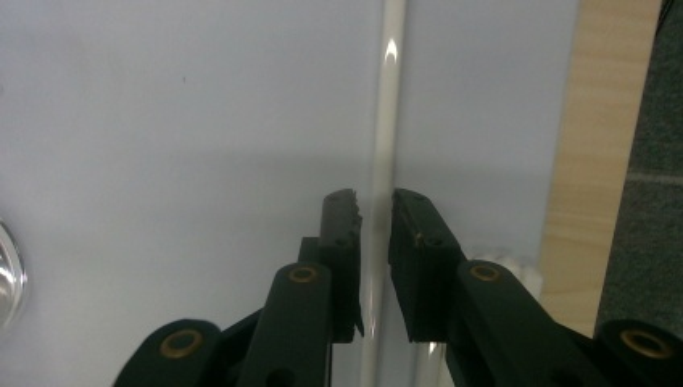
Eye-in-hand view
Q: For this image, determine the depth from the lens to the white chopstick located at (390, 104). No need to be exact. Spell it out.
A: Twelve centimetres.
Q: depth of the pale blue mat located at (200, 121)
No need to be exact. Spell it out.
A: Twelve centimetres.
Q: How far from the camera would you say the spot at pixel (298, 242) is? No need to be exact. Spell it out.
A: Thirteen centimetres.
